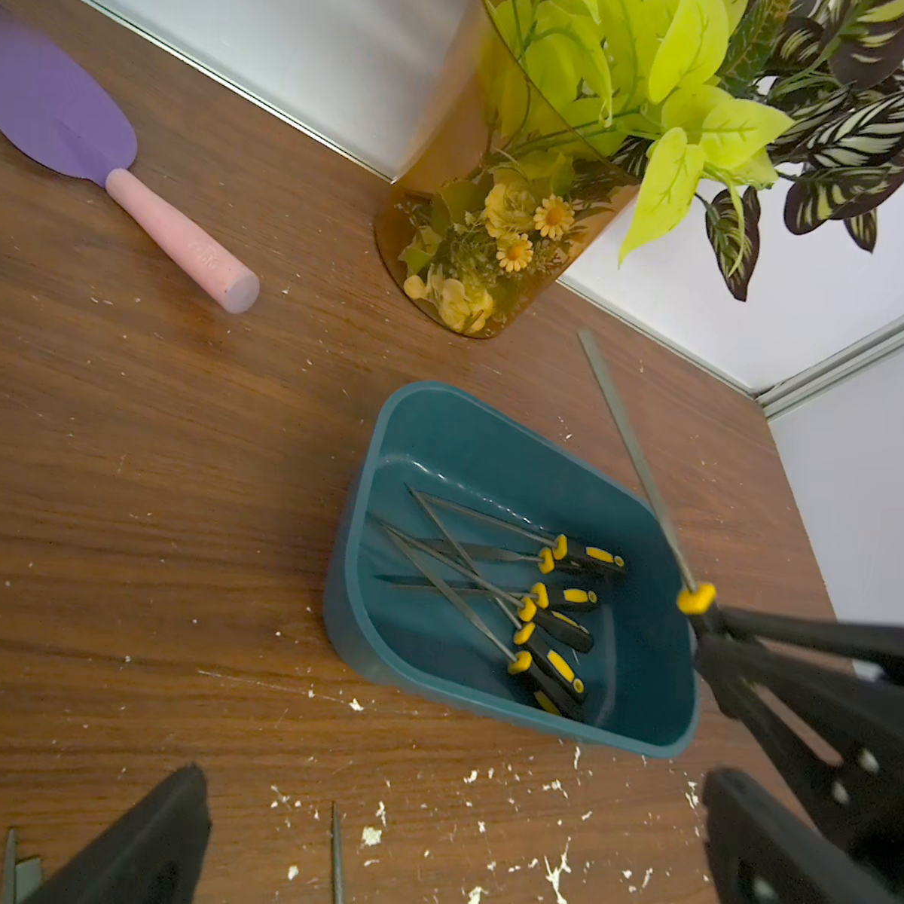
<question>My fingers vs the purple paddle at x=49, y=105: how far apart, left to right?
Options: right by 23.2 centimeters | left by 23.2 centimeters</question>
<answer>left by 23.2 centimeters</answer>
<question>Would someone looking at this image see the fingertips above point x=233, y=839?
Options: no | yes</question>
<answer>yes</answer>
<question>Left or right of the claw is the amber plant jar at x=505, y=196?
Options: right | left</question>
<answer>right</answer>
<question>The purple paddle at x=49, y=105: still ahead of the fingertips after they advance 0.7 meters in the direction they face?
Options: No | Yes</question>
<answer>No</answer>
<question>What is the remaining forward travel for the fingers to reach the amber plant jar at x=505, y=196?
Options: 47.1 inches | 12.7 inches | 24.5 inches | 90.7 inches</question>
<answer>12.7 inches</answer>
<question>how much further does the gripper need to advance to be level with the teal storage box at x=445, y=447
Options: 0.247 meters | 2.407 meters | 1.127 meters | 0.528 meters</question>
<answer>0.247 meters</answer>
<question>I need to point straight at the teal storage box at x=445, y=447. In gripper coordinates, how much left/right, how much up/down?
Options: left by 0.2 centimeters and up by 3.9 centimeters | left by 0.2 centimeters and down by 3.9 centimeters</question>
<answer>left by 0.2 centimeters and down by 3.9 centimeters</answer>
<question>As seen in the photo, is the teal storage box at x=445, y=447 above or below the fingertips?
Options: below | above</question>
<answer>above</answer>
